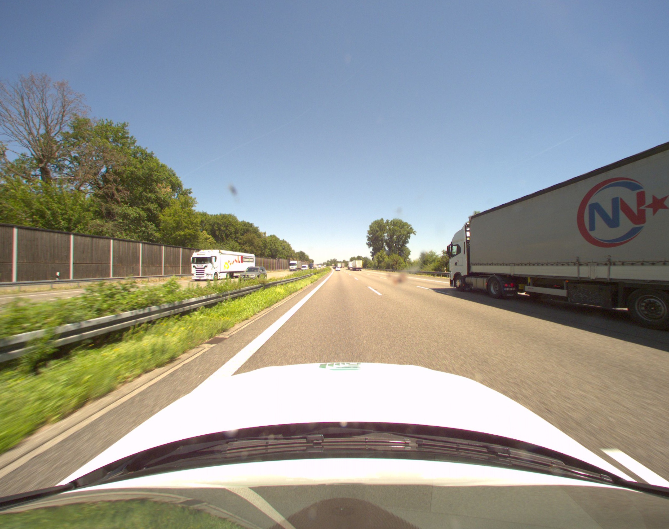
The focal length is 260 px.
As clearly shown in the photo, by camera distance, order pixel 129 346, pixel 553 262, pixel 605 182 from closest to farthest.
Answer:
pixel 129 346
pixel 605 182
pixel 553 262

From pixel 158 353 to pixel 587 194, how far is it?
1105 cm

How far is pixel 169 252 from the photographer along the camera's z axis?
3721cm

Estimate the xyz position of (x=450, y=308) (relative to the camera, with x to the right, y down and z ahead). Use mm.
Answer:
(4092, 1526, 9042)

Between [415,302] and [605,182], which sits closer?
[605,182]

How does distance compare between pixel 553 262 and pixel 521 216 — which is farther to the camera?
pixel 521 216

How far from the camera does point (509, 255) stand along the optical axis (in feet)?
35.0

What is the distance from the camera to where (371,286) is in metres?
19.9

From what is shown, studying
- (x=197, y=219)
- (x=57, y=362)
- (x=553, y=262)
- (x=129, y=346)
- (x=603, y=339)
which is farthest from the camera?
(x=197, y=219)

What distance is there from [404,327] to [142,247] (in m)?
36.3

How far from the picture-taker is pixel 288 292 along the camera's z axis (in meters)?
14.5

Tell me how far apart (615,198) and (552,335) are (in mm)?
4214

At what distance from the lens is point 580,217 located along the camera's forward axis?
7.50m

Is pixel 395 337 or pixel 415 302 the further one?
pixel 415 302

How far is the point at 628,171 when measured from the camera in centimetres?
622

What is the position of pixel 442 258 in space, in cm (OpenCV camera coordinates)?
(1640, -92, 3900)

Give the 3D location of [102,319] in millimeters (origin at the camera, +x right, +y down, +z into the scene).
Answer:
(-3986, 933, 4451)

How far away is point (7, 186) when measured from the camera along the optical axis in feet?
61.5

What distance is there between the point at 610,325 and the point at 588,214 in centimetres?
313

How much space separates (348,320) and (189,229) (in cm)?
4222

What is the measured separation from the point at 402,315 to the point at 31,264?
1144 inches

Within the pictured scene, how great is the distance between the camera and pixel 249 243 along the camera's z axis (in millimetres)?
79936

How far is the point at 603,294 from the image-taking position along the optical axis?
22.5ft
